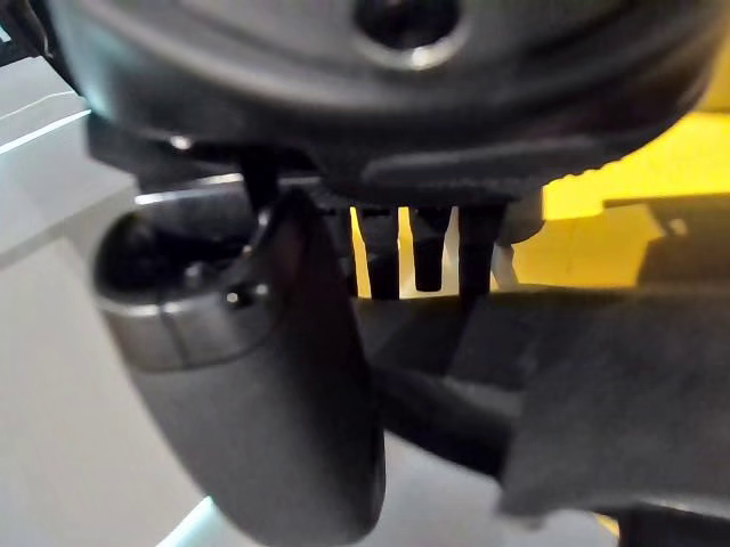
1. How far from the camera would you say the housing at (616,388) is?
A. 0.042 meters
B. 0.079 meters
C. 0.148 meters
B
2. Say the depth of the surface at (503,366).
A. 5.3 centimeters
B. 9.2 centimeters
B
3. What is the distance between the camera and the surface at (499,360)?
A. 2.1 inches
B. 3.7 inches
B
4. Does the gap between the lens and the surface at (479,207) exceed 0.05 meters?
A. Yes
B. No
A
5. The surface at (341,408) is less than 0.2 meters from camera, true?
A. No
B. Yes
B
